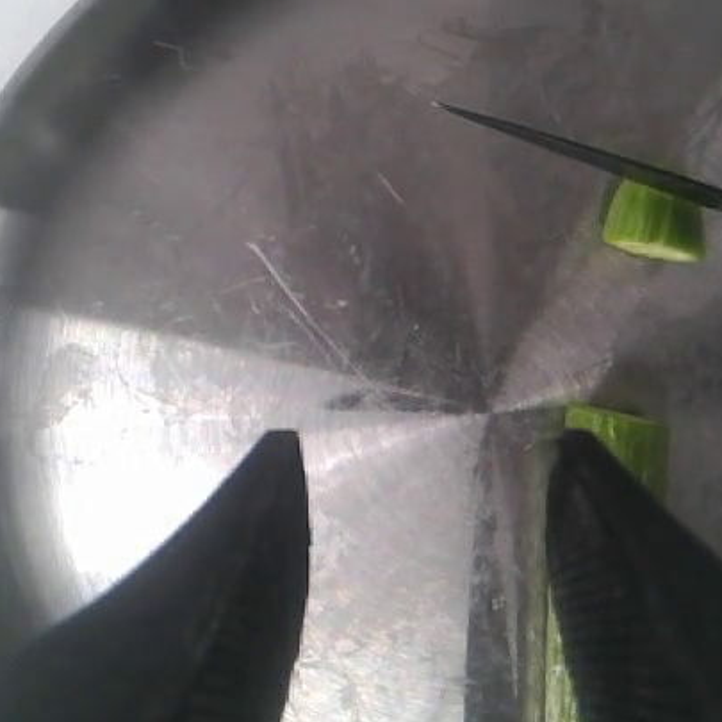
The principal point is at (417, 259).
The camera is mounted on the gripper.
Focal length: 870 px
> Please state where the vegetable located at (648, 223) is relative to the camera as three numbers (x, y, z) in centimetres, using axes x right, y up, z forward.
(5.2, 0.8, 19.7)
